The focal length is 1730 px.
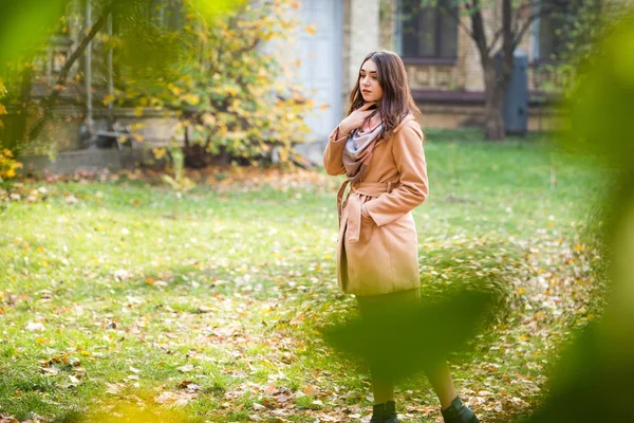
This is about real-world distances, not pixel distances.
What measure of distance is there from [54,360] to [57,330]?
1.30 meters

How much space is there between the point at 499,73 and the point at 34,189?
846 inches

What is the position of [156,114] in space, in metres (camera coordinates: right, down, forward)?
(-2.49, -1.50, 26.95)

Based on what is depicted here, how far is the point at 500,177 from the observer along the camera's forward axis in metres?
28.4

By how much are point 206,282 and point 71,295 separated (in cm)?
171

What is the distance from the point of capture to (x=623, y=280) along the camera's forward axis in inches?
32.2

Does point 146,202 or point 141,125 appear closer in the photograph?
point 146,202

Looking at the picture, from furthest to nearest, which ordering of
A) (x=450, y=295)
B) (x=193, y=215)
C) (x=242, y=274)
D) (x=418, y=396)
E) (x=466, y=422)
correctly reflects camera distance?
(x=193, y=215) > (x=242, y=274) > (x=466, y=422) > (x=418, y=396) > (x=450, y=295)

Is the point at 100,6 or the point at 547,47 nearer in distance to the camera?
the point at 100,6

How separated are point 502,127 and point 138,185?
57.8ft

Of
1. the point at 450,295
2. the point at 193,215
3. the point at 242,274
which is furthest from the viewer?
the point at 193,215

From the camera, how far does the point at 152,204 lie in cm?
2083

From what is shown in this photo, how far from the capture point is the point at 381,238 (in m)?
7.33

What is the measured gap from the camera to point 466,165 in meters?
30.8

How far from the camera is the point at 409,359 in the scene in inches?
36.8

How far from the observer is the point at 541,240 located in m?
18.8

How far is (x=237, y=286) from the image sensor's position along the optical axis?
14578mm

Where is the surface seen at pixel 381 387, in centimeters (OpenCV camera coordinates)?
(4, 12, 114)

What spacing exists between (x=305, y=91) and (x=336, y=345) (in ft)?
89.5

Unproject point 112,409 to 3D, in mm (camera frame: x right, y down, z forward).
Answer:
(-938, 909, 7949)

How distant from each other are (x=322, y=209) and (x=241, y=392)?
12.5m

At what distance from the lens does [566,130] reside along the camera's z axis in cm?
87
